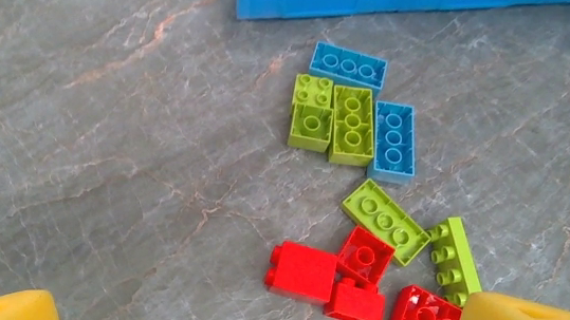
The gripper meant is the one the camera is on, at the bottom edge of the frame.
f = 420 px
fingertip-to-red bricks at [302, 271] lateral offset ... right by 1.2 inches
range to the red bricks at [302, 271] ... 10.8 inches
